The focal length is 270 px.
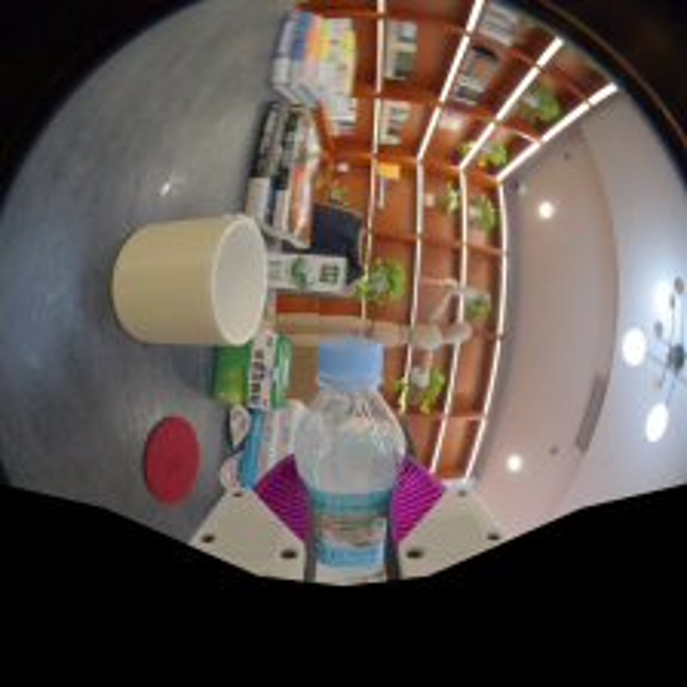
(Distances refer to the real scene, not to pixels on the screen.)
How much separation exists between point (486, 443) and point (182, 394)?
2.91 m

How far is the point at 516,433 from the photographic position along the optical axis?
2.00 metres

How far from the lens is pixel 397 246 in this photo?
90.80 inches

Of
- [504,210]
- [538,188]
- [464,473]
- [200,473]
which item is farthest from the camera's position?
[464,473]

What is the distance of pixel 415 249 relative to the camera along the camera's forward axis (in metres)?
2.29

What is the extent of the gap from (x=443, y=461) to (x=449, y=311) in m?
1.62

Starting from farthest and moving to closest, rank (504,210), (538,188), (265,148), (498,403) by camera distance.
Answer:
(498,403)
(504,210)
(538,188)
(265,148)

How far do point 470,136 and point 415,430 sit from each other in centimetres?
289.4

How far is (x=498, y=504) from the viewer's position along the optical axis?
1.99 metres

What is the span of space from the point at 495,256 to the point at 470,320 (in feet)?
2.26

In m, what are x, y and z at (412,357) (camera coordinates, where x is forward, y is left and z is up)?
(2.410, -0.618, -0.140)

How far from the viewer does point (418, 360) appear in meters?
2.42

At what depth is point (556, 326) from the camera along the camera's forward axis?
1608 millimetres

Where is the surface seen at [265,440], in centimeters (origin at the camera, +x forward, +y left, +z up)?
(36.4, 11.8, -14.4)

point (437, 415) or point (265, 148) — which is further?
point (437, 415)

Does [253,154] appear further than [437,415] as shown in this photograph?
No

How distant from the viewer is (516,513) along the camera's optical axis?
1653 mm

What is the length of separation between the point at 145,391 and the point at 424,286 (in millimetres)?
2397

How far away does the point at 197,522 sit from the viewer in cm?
21.5

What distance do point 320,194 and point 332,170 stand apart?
0.35 meters

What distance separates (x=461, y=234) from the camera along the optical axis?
7.062ft

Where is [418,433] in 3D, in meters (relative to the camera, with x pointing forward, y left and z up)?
(2.536, -0.743, -0.930)

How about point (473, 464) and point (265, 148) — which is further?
point (473, 464)
